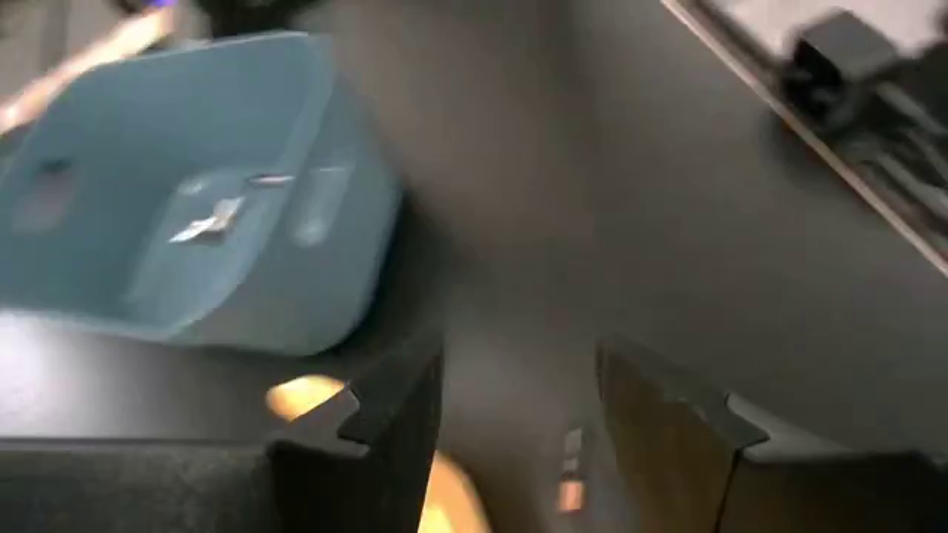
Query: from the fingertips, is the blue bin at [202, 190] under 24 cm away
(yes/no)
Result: No.
